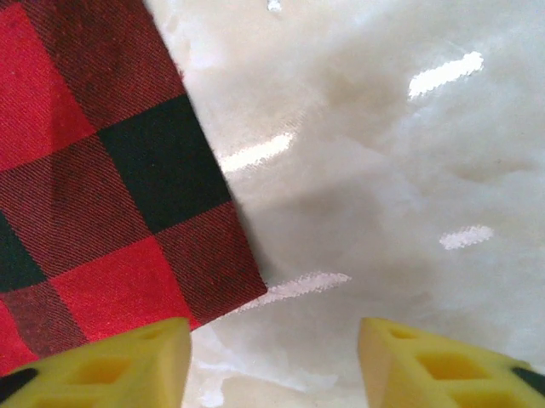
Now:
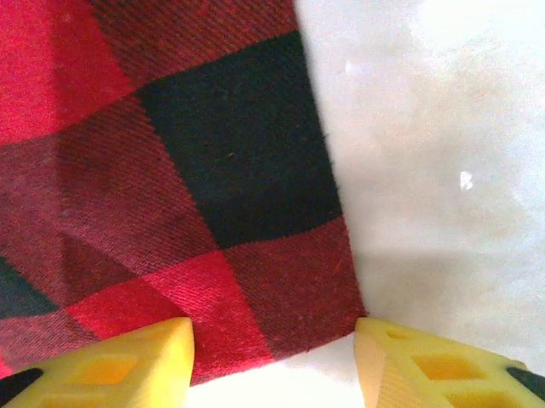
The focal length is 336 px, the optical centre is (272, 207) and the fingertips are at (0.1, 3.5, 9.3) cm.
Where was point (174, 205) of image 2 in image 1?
[121, 203]
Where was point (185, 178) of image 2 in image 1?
[127, 185]
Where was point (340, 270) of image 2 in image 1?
[234, 240]
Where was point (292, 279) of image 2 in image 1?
[202, 251]
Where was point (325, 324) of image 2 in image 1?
[231, 290]
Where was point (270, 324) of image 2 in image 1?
[193, 290]
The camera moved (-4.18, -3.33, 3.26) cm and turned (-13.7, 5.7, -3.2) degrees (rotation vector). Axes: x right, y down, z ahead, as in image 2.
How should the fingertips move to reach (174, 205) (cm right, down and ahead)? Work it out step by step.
Match in image 1: (121, 203)
Lens distortion: small
Corrected for the turn = (121, 203) rotated by (13.7, -5.7, 3.2) degrees = (75, 108)
Shift in x = 75 - 174 = -99 px
Pixels from centre = 75 - 272 = -197 px
Depth = (focal length * move right - pixels from centre * move ahead) / shift = (336 * (-4.18) - (-197) * 3.26) / (-99) = (-1404.48 - (-642.22)) / (-99) = -762.26 / (-99) = 7.7 cm
Right of the camera = (x - centre x) * depth / focal length = (174 - 272) * 7.7 / 336 = -2.2 cm
Down from the camera = (y - centre y) * depth / focal length = (205 - 207) * 7.7 / 336 = 0.0 cm
From the fingertips = (right, down, depth) - fingertips = (-2.2, 0.0, 7.7) - (0.1, 3.5, 9.3) = (-2.3, -3.5, -1.6) cm
Between the fingers? no
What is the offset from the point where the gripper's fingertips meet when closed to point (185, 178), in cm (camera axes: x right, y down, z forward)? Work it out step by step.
Match in image 1: (127, 185)
Lens distortion: small
Corrected for the turn = (127, 185) rotated by (13.7, -5.7, 3.2) degrees = (81, 88)
Shift in x = 81 - 185 = -104 px
Pixels from centre = 81 - 272 = -191 px
Depth = (focal length * move right - pixels from centre * move ahead) / shift = (336 * (-4.18) - (-191) * 3.26) / (-104) = (-1404.48 - (-622.66)) / (-104) = -781.82 / (-104) = 7.5 cm
Right of the camera = (x - centre x) * depth / focal length = (185 - 272) * 7.5 / 336 = -1.9 cm
Down from the camera = (y - centre y) * depth / focal length = (178 - 207) * 7.5 / 336 = -0.6 cm
From the fingertips = (right, down, depth) - fingertips = (-1.9, -0.6, 7.5) - (0.1, 3.5, 9.3) = (-2.0, -4.1, -1.8) cm
Between the fingers? no
